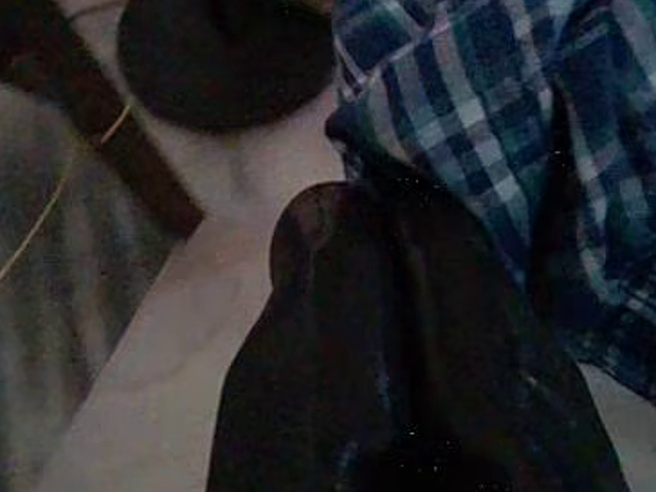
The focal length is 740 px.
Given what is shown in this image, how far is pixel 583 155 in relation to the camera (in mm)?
88

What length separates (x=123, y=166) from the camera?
668 millimetres

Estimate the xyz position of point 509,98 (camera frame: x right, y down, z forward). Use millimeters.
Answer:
(21, -17, 85)

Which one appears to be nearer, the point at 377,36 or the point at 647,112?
the point at 647,112

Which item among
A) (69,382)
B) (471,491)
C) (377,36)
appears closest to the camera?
(471,491)

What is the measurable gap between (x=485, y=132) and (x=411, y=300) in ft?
0.087

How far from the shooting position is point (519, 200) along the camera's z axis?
83mm

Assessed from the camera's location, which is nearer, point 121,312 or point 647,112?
point 647,112

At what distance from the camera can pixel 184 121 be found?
863mm

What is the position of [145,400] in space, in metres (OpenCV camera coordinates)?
(-0.185, 0.156, 0.764)

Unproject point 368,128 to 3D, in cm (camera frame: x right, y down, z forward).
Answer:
(0.5, -1.5, 9.0)

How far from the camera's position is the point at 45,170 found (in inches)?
34.28

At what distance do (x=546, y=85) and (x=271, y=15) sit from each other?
86.4 centimetres

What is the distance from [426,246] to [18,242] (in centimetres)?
85.1

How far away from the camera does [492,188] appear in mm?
83

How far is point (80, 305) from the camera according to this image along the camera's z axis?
81.4 cm

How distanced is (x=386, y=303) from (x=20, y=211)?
868mm

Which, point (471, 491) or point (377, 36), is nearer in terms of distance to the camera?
point (471, 491)

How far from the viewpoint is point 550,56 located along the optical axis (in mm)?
84

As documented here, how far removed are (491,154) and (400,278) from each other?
0.022m

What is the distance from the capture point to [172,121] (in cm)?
86.7

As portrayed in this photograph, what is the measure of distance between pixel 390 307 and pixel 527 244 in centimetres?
2.4

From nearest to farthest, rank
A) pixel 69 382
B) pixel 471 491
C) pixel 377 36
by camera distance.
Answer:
pixel 471 491, pixel 377 36, pixel 69 382
